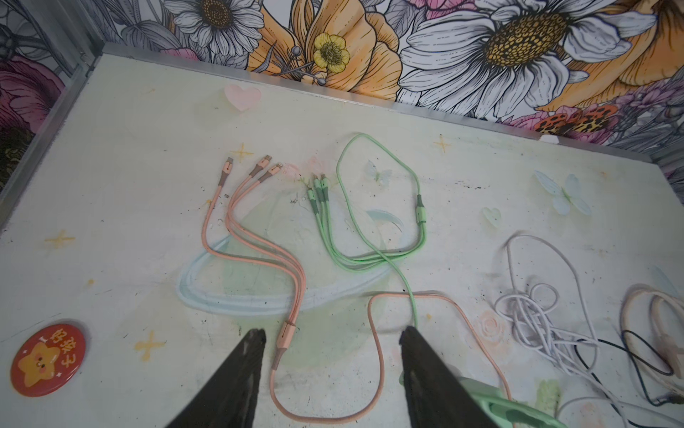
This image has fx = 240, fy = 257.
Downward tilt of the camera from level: 63°
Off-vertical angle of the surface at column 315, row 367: 90°
